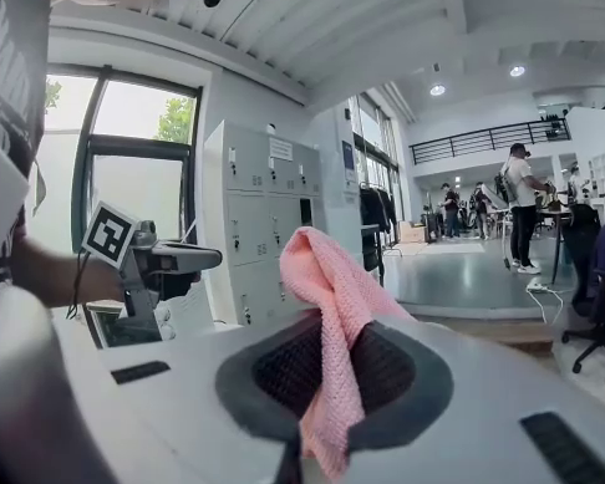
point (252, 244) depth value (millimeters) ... 1177
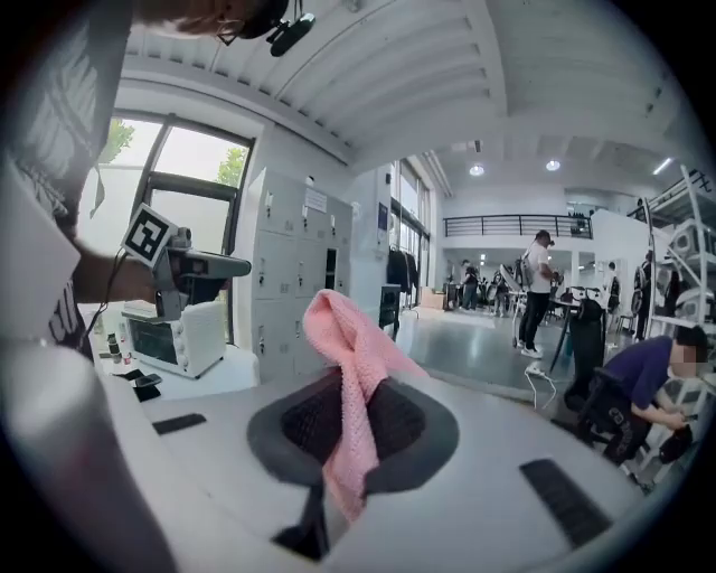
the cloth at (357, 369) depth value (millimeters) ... 99
